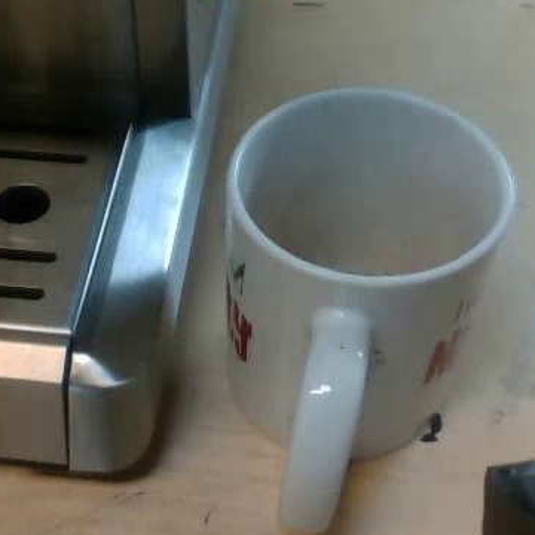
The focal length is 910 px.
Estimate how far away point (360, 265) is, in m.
0.341
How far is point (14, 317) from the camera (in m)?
0.278
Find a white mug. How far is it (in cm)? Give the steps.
Location: (370, 196)
Edge pixels: (278, 442), (406, 93)
Apparent size = √((406 − 278)² + (442 − 93)²) = 372 px
Real size ≈ 12.2 cm
Distance = focal length × real size / apparent size = 910 × 12.2 / 372 = 29.8 cm
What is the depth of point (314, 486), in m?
0.245
